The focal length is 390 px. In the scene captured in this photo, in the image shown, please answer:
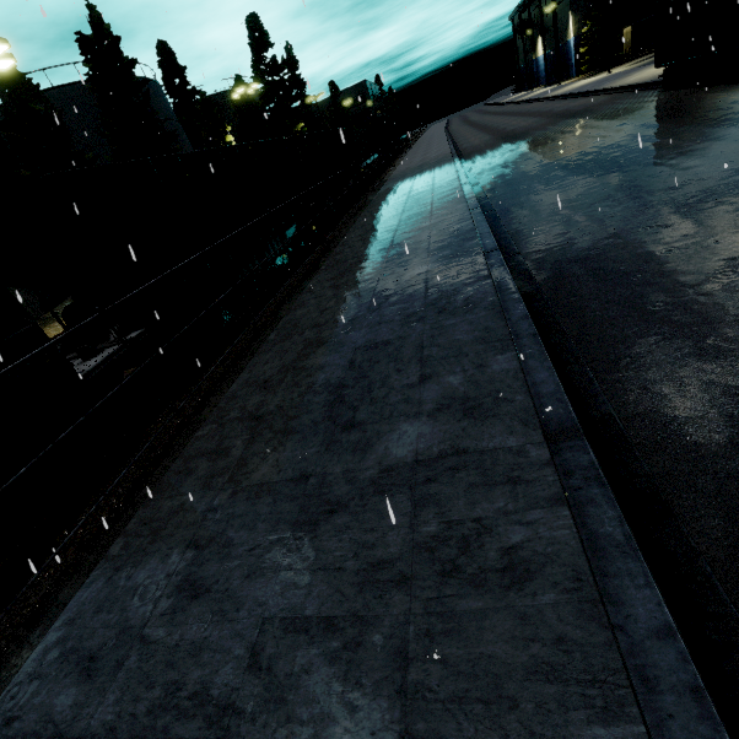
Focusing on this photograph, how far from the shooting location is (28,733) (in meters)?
2.98

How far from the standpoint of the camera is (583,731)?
2.02 meters

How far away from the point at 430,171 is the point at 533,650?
90.2 ft

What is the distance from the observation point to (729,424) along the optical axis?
11.6 ft

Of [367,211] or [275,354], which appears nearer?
[275,354]

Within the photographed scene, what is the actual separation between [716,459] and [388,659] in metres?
3.08

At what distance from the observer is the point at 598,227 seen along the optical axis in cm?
844

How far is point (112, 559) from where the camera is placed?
14.4 ft

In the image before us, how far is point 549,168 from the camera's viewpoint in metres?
15.0

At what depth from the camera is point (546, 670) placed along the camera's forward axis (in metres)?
2.27

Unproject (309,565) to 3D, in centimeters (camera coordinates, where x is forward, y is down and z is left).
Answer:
(343, 174, 53)

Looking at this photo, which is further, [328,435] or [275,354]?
[275,354]

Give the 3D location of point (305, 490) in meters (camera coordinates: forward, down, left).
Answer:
(4.27, 1.33, 0.71)

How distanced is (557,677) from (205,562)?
319cm

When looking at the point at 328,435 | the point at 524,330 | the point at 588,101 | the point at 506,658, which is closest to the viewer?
the point at 506,658

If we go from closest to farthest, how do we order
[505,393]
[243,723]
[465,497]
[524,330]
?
[243,723] < [465,497] < [505,393] < [524,330]

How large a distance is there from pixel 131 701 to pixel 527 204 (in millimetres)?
13382

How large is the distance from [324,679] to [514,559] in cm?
157

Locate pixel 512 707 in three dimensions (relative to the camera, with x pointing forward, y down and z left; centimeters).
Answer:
(218, 191, -80)

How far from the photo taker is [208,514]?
448cm

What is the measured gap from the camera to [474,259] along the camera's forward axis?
8644 mm

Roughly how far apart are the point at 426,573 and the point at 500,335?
360 centimetres

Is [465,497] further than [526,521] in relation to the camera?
Yes
